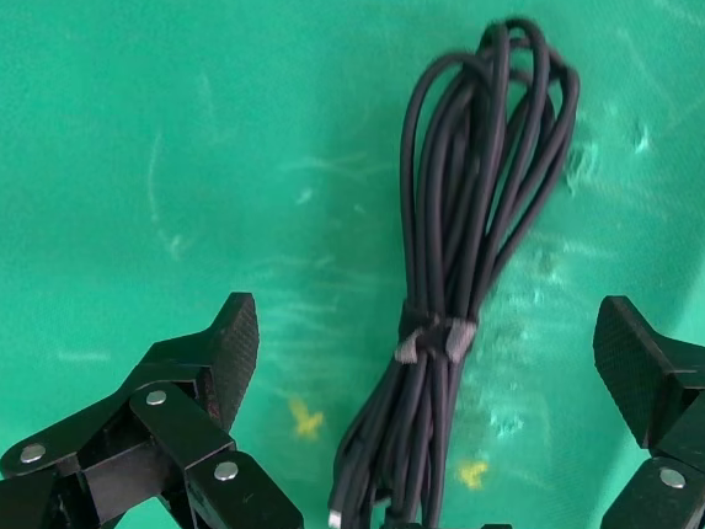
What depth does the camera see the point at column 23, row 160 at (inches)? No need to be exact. 8in.
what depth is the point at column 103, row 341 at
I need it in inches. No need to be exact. 8in.
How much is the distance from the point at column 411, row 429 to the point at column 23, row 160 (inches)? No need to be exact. 6in.
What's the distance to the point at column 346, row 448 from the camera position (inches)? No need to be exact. 7in.
